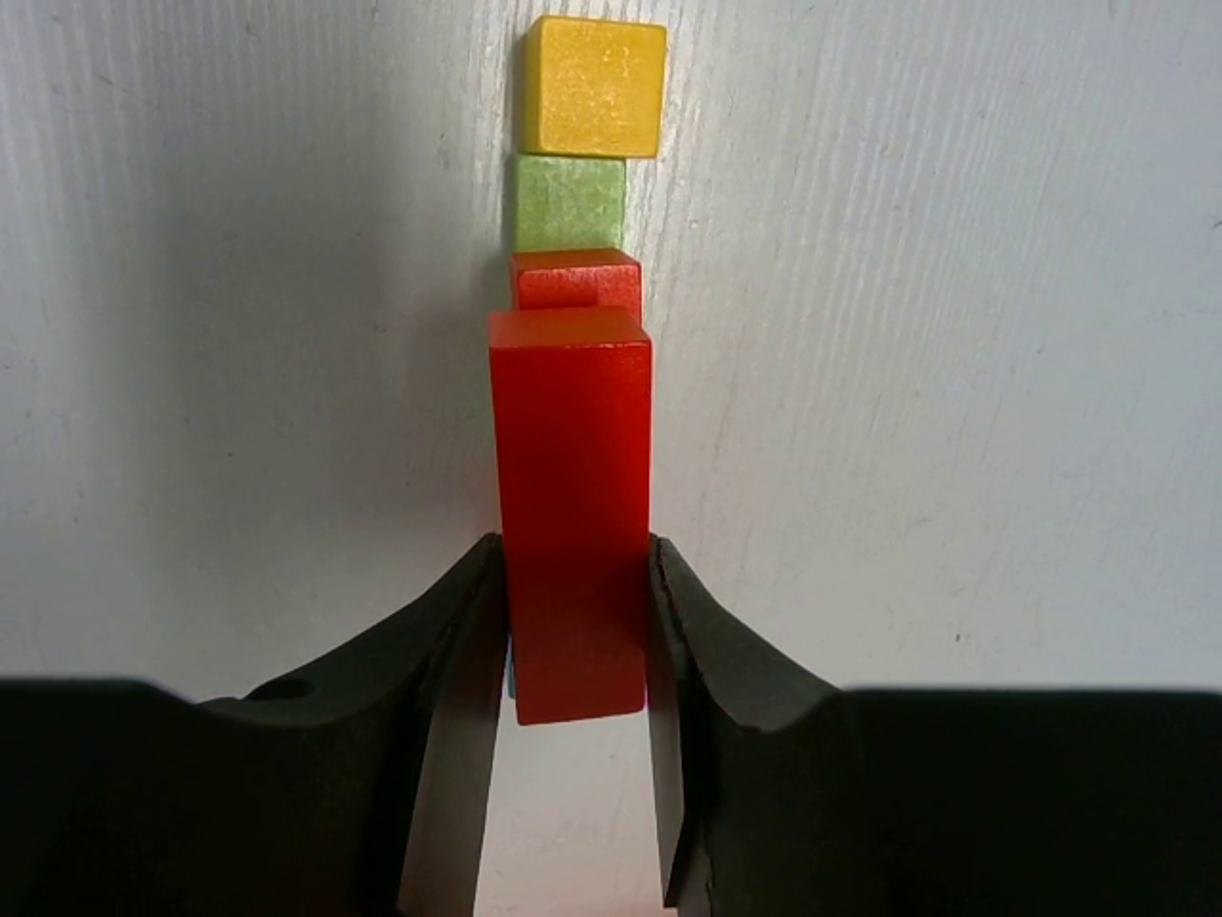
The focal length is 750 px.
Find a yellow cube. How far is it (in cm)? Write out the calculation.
Position in the image: (596, 71)
Opposite edges: (527, 83), (660, 92)
Span in pixels = sqrt((660 - 527)^2 + (92 - 83)^2) = 133 px
Physical span ≈ 2.7 cm
Depth = focal length * physical span / span in pixels = 750 * 2.7 / 133 = 15.2 cm
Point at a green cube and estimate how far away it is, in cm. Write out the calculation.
Position in the image: (569, 199)
Opposite edges: (516, 203), (623, 206)
Span in pixels = sqrt((623 - 516)^2 + (206 - 203)^2) = 107 px
Physical span ≈ 2.4 cm
Depth = focal length * physical span / span in pixels = 750 * 2.4 / 107 = 16.8 cm
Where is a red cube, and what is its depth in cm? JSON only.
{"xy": [569, 367], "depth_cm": 11.6}
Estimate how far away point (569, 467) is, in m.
0.12
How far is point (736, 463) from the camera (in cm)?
21.3
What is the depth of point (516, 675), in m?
0.14
